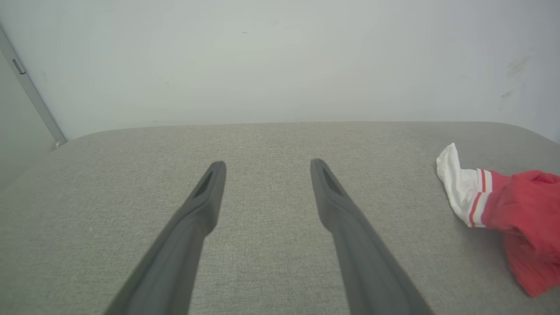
the spot at pixel (505,235) depth estimate:
22.2 cm
range to the spot at pixel (86,60):
50.4 cm
point-to-point distance the spot at pixel (505,235)–the spot at pixel (145,121):
75.5 cm
the spot at pixel (358,144) camera range:
38.7 cm
farther of the spot at pixel (89,30) and the spot at pixel (298,154):
the spot at pixel (89,30)
